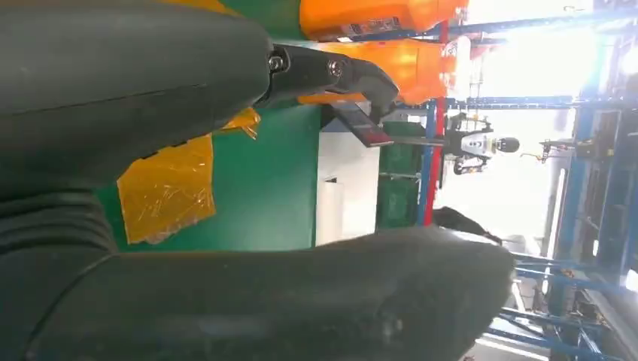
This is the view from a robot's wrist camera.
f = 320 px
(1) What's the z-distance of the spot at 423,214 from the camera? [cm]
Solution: Looks like 232.3 cm.
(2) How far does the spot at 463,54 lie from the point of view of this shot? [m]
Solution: Looks like 0.374 m.
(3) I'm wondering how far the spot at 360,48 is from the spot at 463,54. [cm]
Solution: Straight line: 12.1 cm.
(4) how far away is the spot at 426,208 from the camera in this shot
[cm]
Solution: Roughly 230.7 cm.
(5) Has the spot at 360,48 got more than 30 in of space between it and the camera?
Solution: No.
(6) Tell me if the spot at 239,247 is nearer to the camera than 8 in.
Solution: No.
